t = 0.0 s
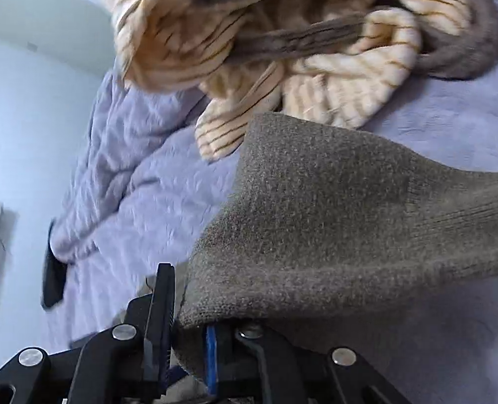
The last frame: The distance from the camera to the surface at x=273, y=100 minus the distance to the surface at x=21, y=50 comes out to -1.532m.
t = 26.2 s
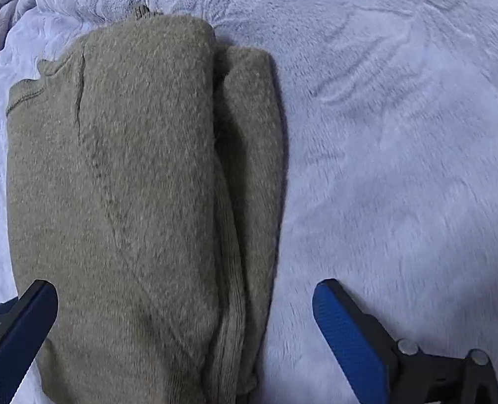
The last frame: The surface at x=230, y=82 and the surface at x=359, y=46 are 0.051m apart.
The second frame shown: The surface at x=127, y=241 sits 0.115m from the camera.
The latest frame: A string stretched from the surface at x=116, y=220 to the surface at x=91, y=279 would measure 0.042m.
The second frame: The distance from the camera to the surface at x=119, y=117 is 0.108m.
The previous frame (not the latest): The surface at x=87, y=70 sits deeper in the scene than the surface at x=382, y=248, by 2.236m.
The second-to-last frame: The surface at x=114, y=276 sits 0.583m from the camera.
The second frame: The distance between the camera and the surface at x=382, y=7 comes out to 0.087m.
